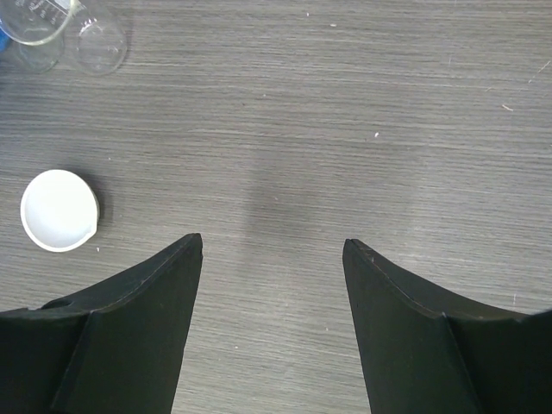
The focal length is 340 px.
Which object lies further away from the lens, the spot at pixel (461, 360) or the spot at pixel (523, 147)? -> The spot at pixel (523, 147).
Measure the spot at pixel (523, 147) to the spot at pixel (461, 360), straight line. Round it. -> ~0.25 meters.
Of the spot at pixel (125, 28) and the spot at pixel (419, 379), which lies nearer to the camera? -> The spot at pixel (419, 379).
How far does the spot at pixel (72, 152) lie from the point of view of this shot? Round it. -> ~0.29 meters.
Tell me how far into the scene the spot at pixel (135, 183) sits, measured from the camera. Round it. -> ~0.28 meters.
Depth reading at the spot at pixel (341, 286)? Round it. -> ~0.27 meters.
